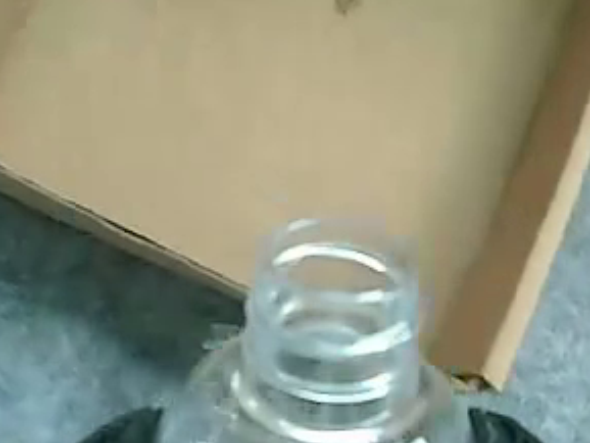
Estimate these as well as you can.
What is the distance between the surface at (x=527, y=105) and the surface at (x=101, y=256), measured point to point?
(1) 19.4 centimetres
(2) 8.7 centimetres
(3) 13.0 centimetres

3

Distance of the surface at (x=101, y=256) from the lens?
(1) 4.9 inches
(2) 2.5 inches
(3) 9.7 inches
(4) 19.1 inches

3

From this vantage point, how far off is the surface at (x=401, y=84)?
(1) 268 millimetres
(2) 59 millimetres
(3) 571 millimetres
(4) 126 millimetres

1

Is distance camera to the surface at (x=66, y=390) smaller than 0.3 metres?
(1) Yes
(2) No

1

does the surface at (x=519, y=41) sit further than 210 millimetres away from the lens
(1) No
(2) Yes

2

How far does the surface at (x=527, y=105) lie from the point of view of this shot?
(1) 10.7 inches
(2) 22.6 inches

1

